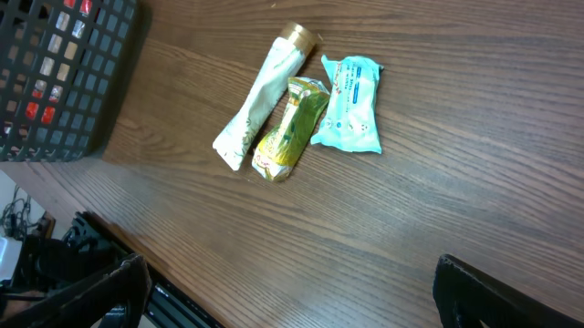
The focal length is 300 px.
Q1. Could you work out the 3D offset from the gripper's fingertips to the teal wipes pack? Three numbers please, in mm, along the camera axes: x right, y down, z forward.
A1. (71, -73, 264)

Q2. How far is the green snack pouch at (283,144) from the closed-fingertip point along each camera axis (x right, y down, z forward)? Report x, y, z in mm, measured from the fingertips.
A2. (-7, -57, 275)

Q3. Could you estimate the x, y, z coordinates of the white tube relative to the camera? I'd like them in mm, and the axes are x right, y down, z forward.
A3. (8, -161, 396)

